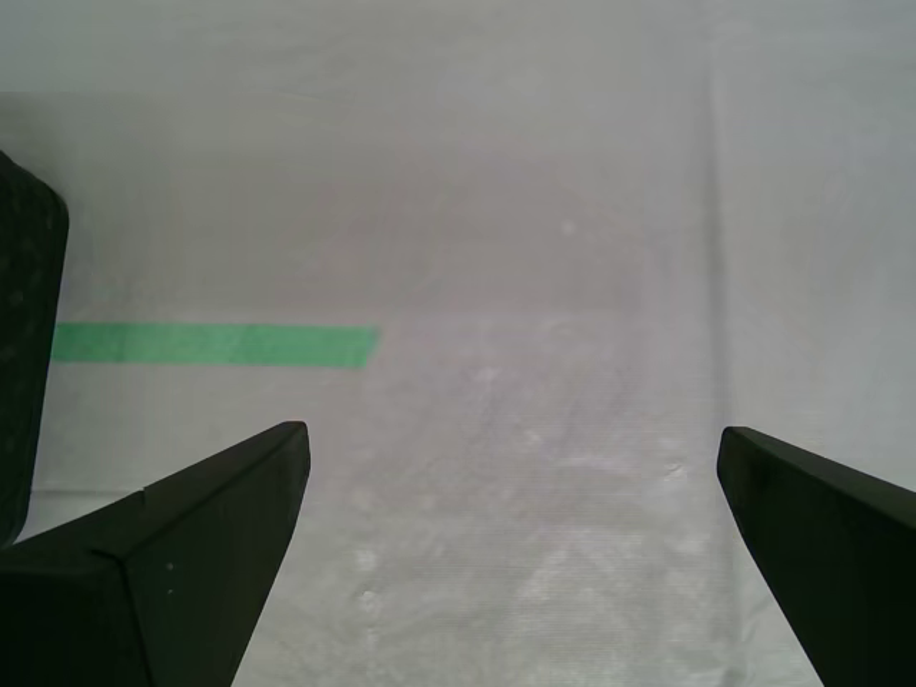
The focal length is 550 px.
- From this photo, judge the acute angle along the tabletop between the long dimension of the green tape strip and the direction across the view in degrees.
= 1
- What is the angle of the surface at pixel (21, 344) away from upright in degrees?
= 1
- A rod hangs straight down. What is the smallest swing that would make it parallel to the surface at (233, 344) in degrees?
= 89
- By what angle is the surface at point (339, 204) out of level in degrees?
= 0
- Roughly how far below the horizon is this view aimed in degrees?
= 81
